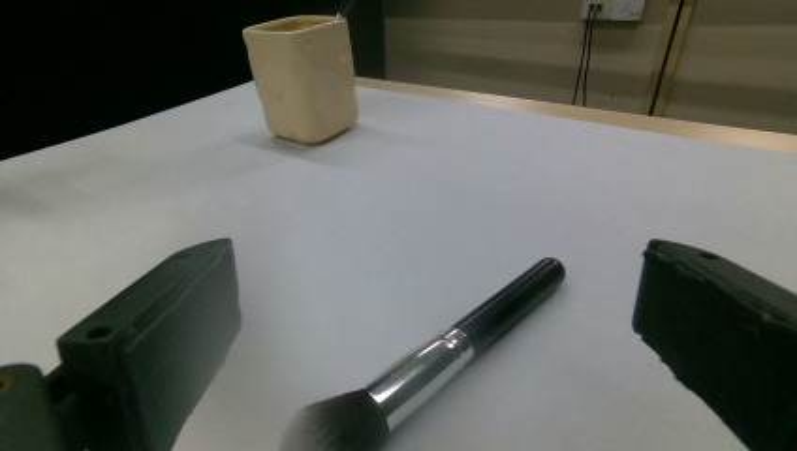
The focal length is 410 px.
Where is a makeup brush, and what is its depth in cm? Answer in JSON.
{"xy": [346, 423], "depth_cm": 14.7}
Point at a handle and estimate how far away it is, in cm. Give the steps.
Location: (502, 311)
Edges: (503, 290), (523, 315)
Span in the image = sqrt((523 - 503)^2 + (315 - 290)^2) = 32 px
Actual span ≈ 1.5 cm
Distance = focal length * actual span / span in the image = 410 * 1.5 / 32 = 19.2 cm
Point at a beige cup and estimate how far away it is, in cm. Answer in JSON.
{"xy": [297, 46], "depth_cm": 35.6}
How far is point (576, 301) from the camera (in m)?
0.213
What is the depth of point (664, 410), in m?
0.162
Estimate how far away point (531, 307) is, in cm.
20.4
